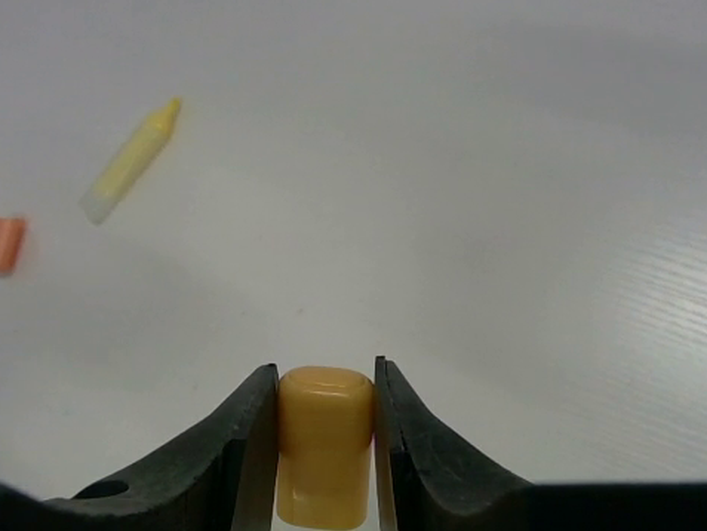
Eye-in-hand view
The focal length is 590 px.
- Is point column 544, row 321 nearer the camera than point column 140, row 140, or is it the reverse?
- Point column 544, row 321.
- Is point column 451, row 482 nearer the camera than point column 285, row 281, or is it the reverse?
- Point column 451, row 482.
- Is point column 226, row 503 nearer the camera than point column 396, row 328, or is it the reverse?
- Point column 226, row 503.
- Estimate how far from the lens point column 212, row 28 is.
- 0.421 metres.
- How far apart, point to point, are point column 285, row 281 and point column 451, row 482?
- 0.277 metres.
